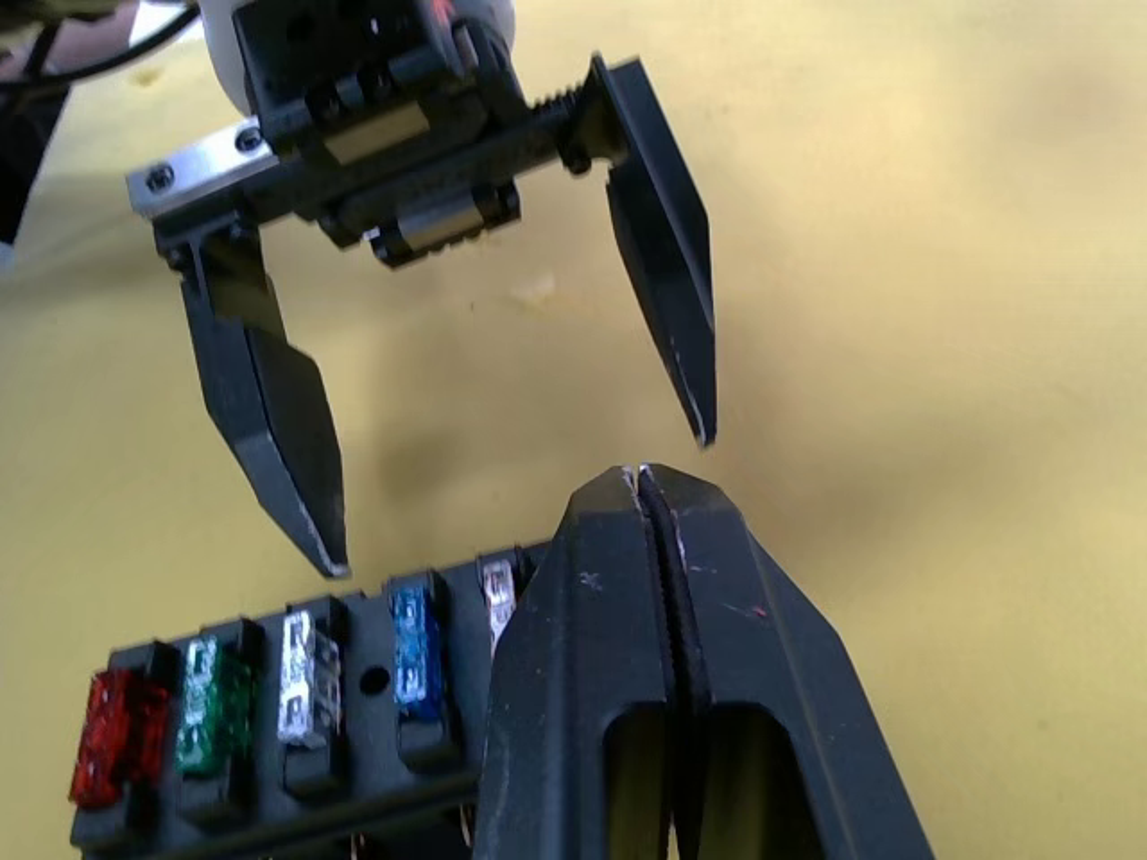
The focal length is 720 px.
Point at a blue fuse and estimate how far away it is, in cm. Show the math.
Pixel: (420, 690)
Opposite edges: (415, 586), (420, 719)
Apparent size = sqrt((420 - 415)^2 + (719 - 586)^2) = 133 px
Real size ≈ 1.9 cm
Distance = focal length * real size / apparent size = 720 * 1.9 / 133 = 10.3 cm
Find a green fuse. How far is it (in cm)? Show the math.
Pixel: (217, 679)
Opposite edges: (210, 777), (220, 643)
Apparent size = sqrt((220 - 210)^2 + (777 - 643)^2) = 134 px
Real size ≈ 1.9 cm
Distance = focal length * real size / apparent size = 720 * 1.9 / 134 = 10.2 cm
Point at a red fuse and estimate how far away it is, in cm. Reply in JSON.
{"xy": [120, 742], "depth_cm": 10.5}
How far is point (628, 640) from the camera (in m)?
0.062
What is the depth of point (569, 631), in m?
0.063
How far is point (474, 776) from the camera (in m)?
0.099
